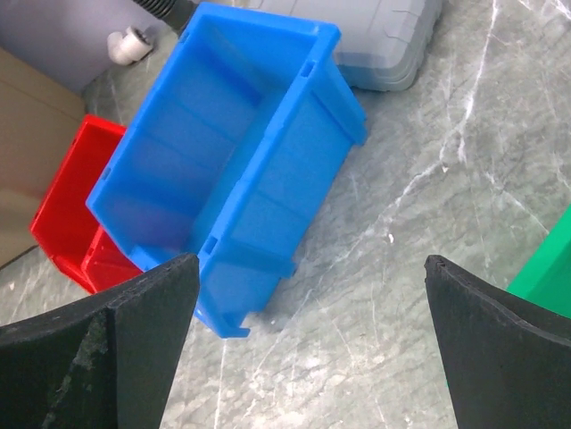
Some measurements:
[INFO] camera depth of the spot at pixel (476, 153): 11.7 in
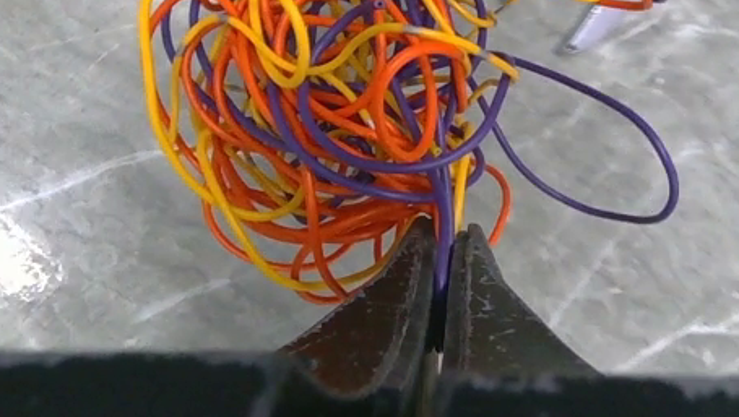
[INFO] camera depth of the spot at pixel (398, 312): 3.7 in
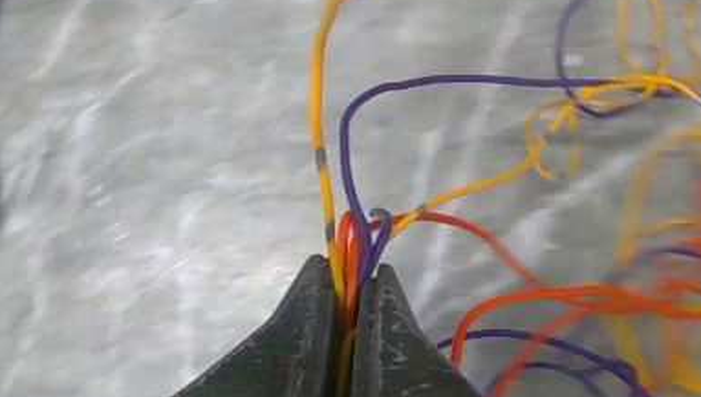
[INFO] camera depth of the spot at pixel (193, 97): 10.4 in
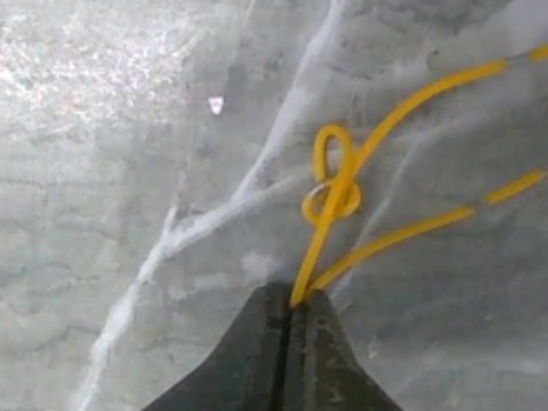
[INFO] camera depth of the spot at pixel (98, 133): 5.5 in
